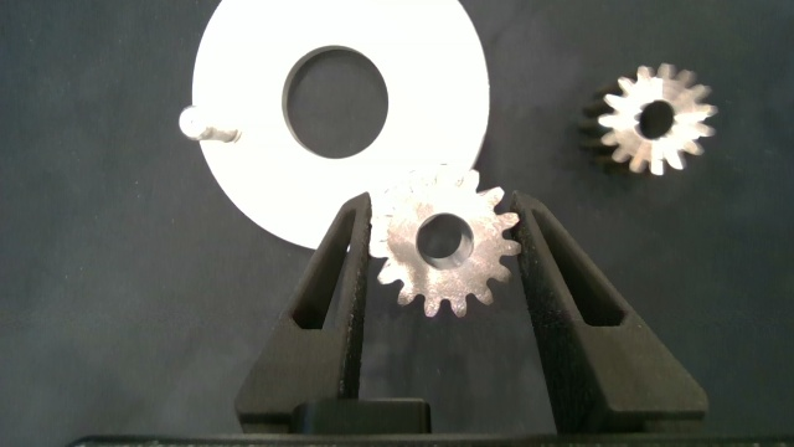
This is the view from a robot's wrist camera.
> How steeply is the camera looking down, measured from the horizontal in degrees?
Approx. 79 degrees.
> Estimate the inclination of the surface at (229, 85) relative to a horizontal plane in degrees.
Approx. 5 degrees.
